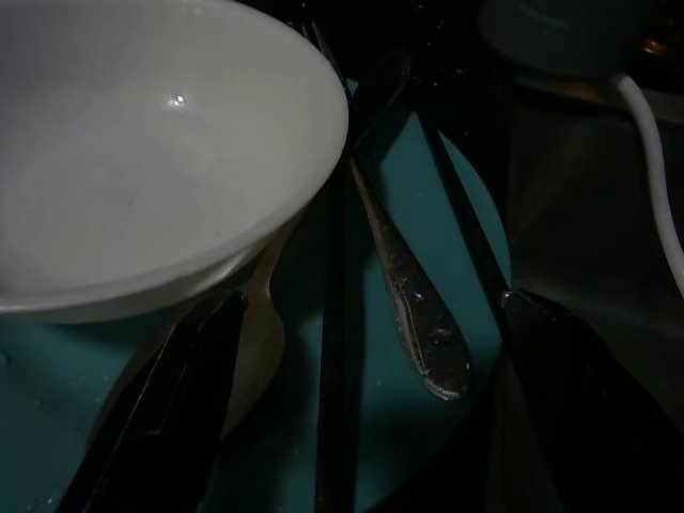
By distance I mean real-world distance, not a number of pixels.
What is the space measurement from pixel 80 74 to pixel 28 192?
0.05 m

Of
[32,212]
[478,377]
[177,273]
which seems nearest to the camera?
[177,273]

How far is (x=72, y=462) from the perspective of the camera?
4.10 inches

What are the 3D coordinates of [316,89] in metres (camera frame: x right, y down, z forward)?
(-0.010, -0.054, 0.146)

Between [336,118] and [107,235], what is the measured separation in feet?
0.29

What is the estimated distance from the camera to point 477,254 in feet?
0.49

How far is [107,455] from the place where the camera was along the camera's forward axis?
2.42 inches

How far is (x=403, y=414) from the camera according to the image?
11.7cm

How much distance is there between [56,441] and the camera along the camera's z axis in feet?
0.35

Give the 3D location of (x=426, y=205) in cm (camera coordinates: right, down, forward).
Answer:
(3.1, -1.7, 16.9)

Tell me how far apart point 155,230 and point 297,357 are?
7.3 cm

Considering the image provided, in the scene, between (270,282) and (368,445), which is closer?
(368,445)

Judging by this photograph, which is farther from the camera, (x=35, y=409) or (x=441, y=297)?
(x=441, y=297)

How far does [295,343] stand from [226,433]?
3.2 centimetres

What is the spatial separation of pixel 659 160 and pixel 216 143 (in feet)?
0.91

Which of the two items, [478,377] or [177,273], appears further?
[478,377]

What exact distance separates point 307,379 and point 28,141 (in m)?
0.14

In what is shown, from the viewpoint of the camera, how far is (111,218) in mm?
157

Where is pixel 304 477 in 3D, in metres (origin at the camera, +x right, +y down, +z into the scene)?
(-0.010, 0.055, 0.106)

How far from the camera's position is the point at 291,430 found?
0.369ft

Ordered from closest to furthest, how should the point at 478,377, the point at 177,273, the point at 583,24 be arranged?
1. the point at 177,273
2. the point at 478,377
3. the point at 583,24

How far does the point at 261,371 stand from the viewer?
11.8 cm

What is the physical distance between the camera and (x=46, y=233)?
148 millimetres
